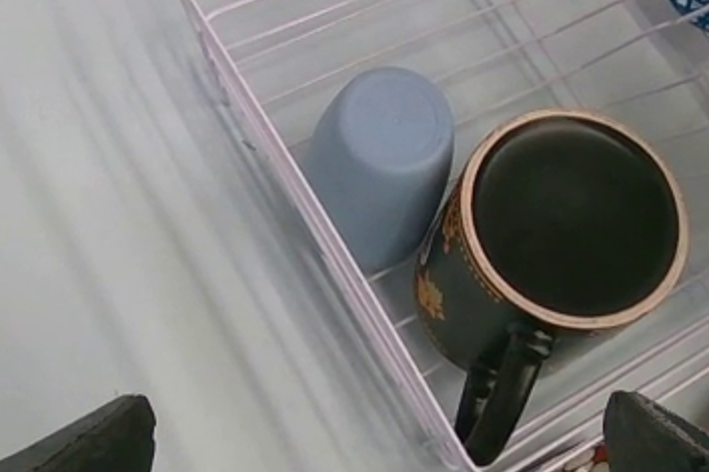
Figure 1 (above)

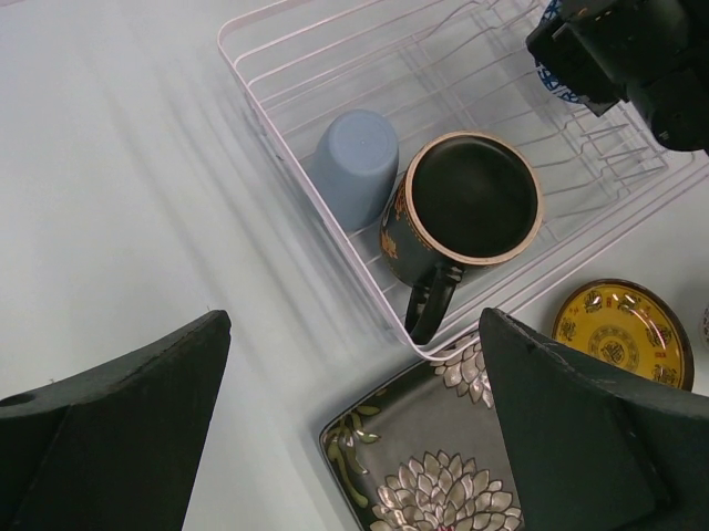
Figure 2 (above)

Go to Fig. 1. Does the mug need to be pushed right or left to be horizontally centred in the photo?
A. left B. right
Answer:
A
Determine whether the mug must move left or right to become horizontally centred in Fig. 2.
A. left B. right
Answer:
A
